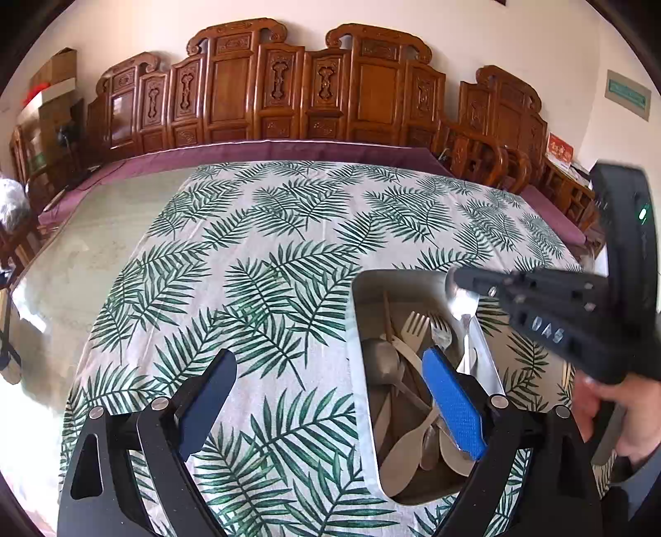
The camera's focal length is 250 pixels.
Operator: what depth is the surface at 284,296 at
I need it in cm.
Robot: 28.6 centimetres
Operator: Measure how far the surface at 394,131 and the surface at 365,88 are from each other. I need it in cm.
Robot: 26.0 centimetres
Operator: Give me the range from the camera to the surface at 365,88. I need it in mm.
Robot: 942 millimetres
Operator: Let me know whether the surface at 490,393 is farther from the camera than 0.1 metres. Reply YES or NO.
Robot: YES
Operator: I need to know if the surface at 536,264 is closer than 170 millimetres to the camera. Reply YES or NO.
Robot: NO
